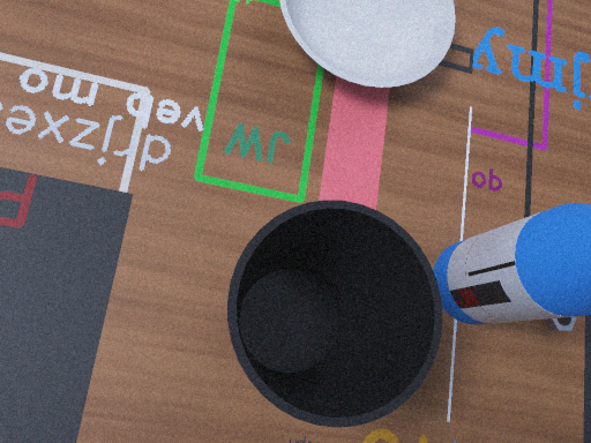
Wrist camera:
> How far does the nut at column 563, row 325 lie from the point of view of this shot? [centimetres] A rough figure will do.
29
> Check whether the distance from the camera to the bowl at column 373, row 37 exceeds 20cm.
Yes.
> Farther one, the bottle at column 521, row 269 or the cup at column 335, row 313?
cup
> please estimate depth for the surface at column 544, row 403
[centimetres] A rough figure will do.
28
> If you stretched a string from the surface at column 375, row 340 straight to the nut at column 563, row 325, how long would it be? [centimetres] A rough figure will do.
12
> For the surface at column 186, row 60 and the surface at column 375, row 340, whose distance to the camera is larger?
surface at column 186, row 60
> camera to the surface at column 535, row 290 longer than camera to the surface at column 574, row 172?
No.
